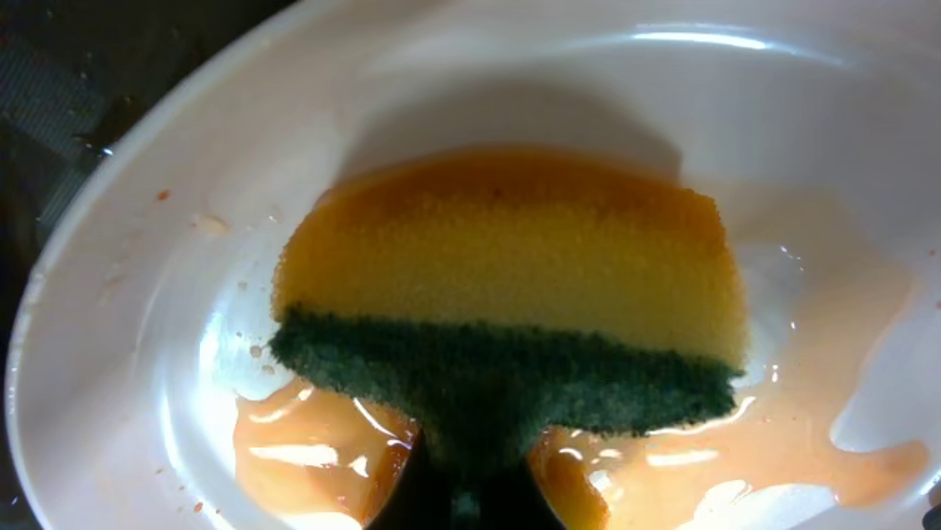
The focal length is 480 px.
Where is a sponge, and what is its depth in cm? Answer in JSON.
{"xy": [507, 287], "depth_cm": 7.2}
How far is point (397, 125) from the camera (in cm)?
6.8
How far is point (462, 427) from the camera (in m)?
0.07
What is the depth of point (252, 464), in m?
0.10
